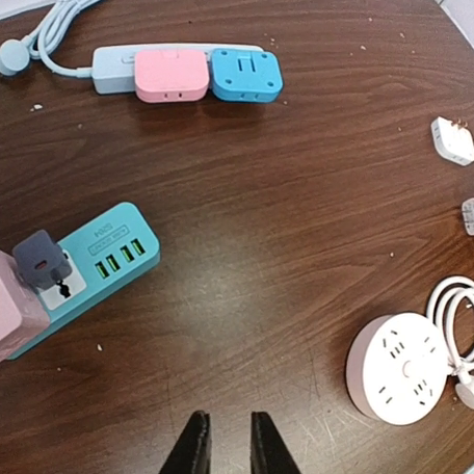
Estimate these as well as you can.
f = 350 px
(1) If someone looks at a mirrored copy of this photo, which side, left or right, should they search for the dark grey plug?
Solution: right
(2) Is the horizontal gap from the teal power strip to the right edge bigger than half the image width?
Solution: yes
